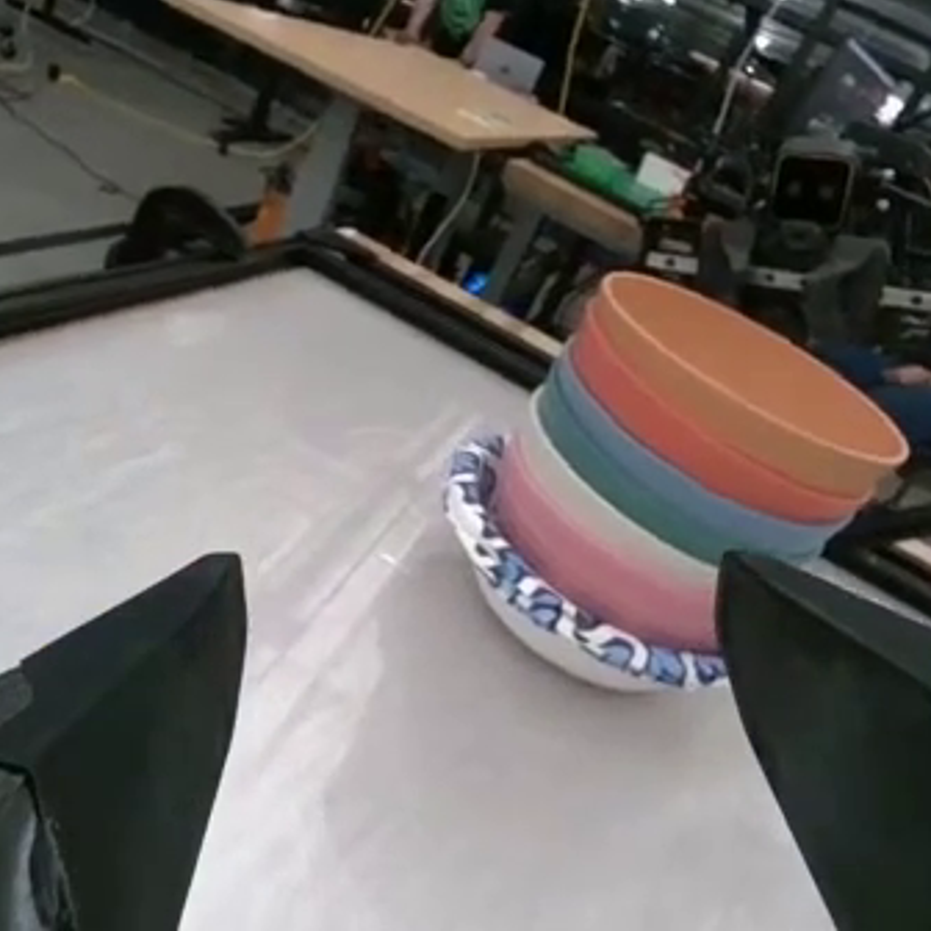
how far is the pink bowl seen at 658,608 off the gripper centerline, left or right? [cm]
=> 10 centimeters right
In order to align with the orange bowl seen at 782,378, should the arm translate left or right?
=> Right
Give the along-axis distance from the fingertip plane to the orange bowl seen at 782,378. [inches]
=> Around 13 inches
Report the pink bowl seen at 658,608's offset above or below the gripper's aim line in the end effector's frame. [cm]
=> 15 centimeters down
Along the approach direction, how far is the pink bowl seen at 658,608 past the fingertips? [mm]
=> Around 255 millimeters
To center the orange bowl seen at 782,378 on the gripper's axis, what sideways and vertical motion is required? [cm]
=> 18 centimeters right, then 7 centimeters down
